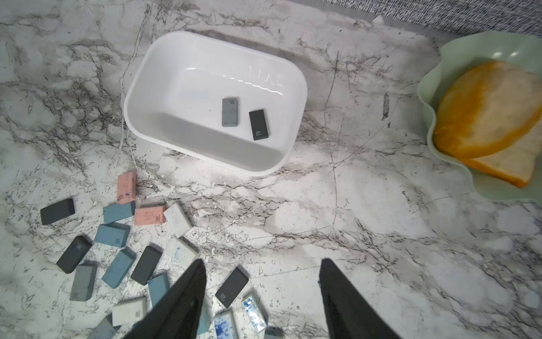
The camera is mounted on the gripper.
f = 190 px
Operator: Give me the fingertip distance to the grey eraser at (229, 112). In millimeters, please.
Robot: Looks like 266 millimeters.
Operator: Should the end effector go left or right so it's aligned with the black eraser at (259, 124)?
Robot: That's left.
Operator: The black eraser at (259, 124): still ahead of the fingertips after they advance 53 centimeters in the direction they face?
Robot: nope
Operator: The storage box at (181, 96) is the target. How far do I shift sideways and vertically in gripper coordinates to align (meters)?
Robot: Move 0.151 meters left and 0.037 meters up.
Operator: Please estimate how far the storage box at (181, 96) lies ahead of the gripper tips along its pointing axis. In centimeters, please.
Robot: It's 29.4 centimeters.
